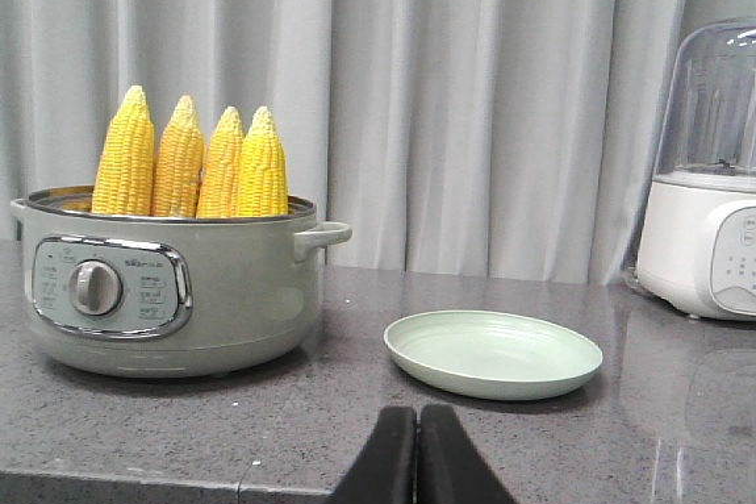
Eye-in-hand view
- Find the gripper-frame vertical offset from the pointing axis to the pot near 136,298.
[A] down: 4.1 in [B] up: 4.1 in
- [A] down: 4.1 in
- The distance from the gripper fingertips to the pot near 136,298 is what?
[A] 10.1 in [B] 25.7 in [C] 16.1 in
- [C] 16.1 in
